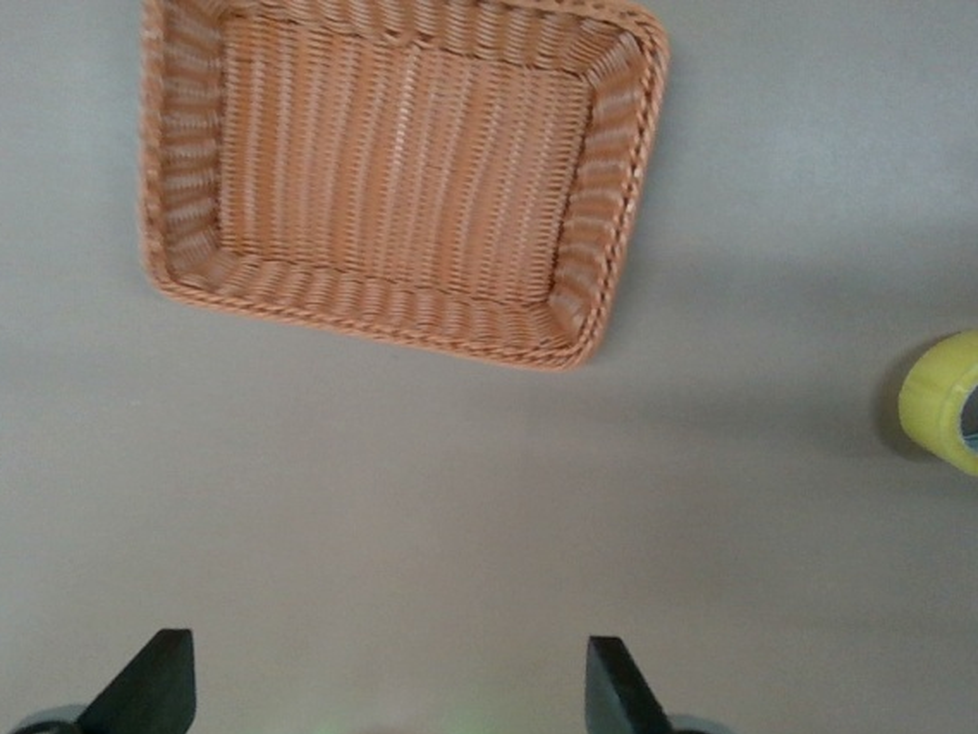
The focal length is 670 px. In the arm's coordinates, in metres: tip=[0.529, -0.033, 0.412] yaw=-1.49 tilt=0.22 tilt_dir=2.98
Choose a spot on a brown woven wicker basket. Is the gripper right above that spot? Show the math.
Brown woven wicker basket: pixel (387, 171)
Where the gripper would land: (445, 349)
Offset right in the picture ≈ -0.043 m
Offset up in the picture ≈ 0.142 m
Picture right, in the arm's axes = (cos(yaw), sin(yaw)) = (cos(-1.49), sin(-1.49)) = (0.081, -0.997)
Picture up, in the arm's axes = (-sin(yaw), cos(yaw)) = (0.997, 0.081)
Move = offset right * picture right + offset up * picture up = -0.043 * (0.081, -0.997) + 0.142 * (0.997, 0.081) = (0.138, 0.054) m
Goal = tip + move = (0.529, -0.033) + (0.138, 0.054) = (0.667, 0.021) m
Distance to move = sqrt(0.138^2 + 0.054^2) = 0.148 m
Lined up (within 0.02 m)? 0.148 >= 0.02, so no
